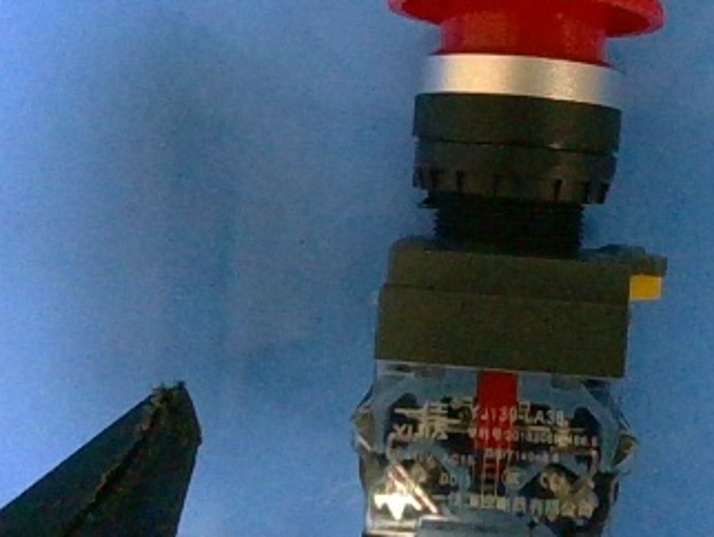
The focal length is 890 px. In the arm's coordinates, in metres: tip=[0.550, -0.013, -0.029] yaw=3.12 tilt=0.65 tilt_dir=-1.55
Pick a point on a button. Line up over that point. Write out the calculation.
Button: pixel (511, 276)
Where the gripper would land: (529, 389)
Error right in the image ≈ -0.002 m
Error up in the image ≈ 0.014 m
Image right, in the arm's axes = (cos(yaw), sin(yaw)) = (cos(3.12), sin(3.12)) = (-1.000, 0.022)
Image up, in the arm's axes = (-sin(yaw), cos(yaw)) = (-0.022, -1.000)
Move = error right × image right + error up × image up = -0.002 × (-1.000, 0.022) + 0.014 × (-0.022, -1.000) = (0.002, -0.014) m
Target = tip + move = (0.550, -0.013) + (0.002, -0.014) = (0.552, -0.027) m
Length of the move = √(0.002² + (-0.014)²) = 0.014 m
Lined up before the move (within 0.02 m)? 0.014 < 0.02, so yes
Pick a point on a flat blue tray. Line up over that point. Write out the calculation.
Flat blue tray: pixel (14, 109)
Where the gripper would land: (529, 389)
Error right in the image ≈ -0.084 m
Error up in the image ≈ 0.041 m
Image right, in the arm's axes = (cos(yaw), sin(yaw)) = (cos(3.12), sin(3.12)) = (-1.000, 0.022)
Image up, in the arm's axes = (-sin(yaw), cos(yaw)) = (-0.022, -1.000)
Move = error right × image right + error up × image up = -0.084 × (-1.000, 0.022) + 0.041 × (-0.022, -1.000) = (0.083, -0.043) m
Target = tip + move = (0.550, -0.013) + (0.083, -0.043) = (0.633, -0.056) m
Length of the move = √(0.083² + (-0.043)²) = 0.093 m
Lined up before the move (within 0.02 m)? 0.093 ≥ 0.02, so no
